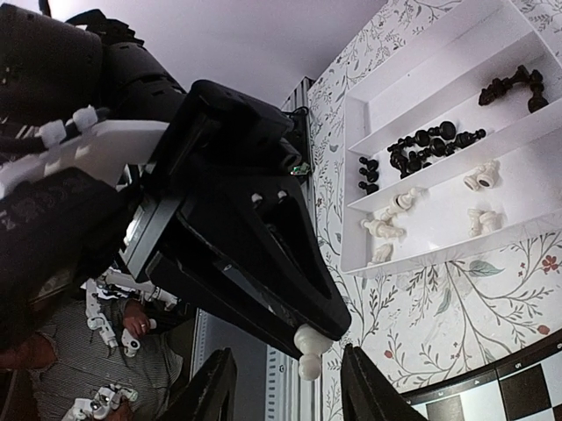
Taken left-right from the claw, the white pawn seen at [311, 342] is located 10 millimetres to the right.
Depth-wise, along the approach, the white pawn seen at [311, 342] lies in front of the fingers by 13 millimetres.
